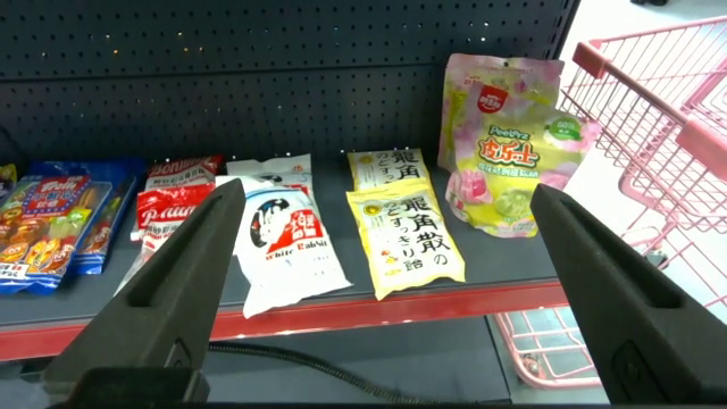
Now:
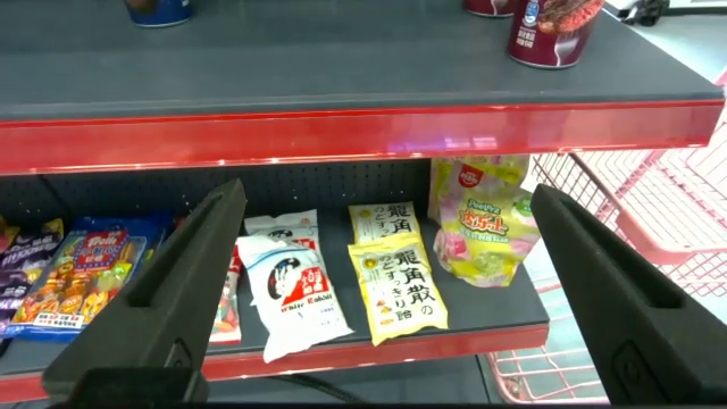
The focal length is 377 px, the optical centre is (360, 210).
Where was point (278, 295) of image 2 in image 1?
[263, 243]
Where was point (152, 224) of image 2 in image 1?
[121, 169]
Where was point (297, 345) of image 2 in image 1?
[283, 300]
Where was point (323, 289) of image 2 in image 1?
[316, 234]
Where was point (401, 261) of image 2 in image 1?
[409, 208]
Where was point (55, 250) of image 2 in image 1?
[3, 197]
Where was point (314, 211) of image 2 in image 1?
[307, 157]
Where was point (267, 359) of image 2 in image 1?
[248, 315]
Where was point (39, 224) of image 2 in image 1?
out of view
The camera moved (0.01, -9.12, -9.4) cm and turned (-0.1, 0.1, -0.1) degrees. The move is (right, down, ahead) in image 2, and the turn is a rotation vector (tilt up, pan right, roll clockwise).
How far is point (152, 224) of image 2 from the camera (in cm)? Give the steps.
Same point in image 1: (121, 169)
Lens distortion: small
With the camera's turn undone = (121, 169) rotated by (0.1, -0.1, 0.1) degrees = (120, 168)
Disparity in y = 168 - 224 = -56 px
Pixels from centre = 168 - 210 = -42 px
Depth = (focal length · move down - pixels from centre · move ahead) / disparity = (377 · (-9.12) - (-42) · (-9.4)) / (-56) = (-3438.24 - 394.8) / (-56) = -3833.04 / (-56) = 68.4 cm
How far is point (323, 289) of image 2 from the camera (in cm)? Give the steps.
Same point in image 1: (316, 234)
Lens distortion: small
With the camera's turn undone = (316, 234) rotated by (0.1, -0.1, 0.1) degrees = (315, 233)
Disparity in y = 233 - 289 = -56 px
Pixels from centre = 233 - 210 = 23 px
Depth = (focal length · move down - pixels from centre · move ahead) / disparity = (377 · (-9.12) - 23 · (-9.4)) / (-56) = (-3438.24 - (-216.2)) / (-56) = -3222.04 / (-56) = 57.5 cm
